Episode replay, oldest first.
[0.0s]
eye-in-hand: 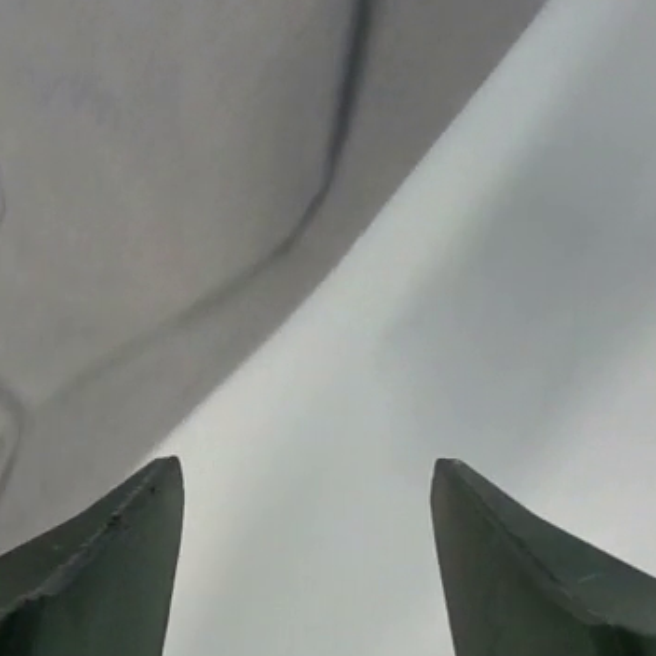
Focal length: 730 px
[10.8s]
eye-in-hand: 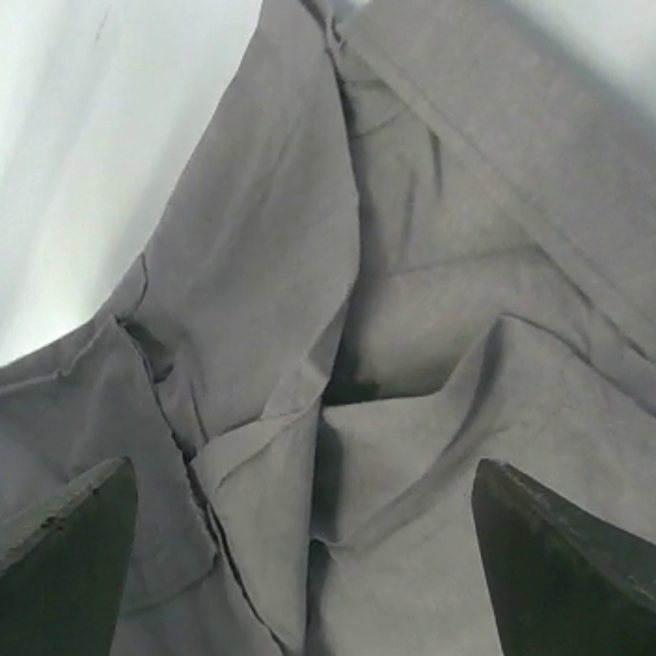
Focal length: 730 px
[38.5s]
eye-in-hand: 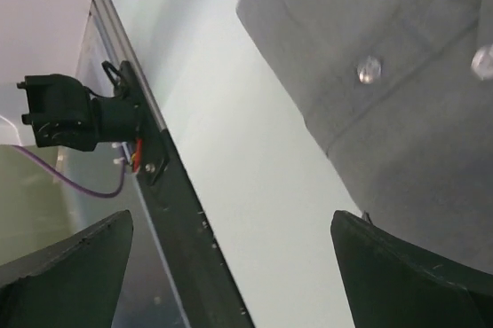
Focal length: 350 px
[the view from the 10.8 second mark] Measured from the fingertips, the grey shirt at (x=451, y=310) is 0.133 m away.
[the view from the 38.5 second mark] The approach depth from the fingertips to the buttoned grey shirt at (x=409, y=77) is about 0.069 m.
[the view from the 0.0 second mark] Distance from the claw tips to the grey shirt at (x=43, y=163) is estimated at 0.172 m.
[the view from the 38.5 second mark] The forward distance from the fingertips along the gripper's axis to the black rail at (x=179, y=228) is 0.142 m.
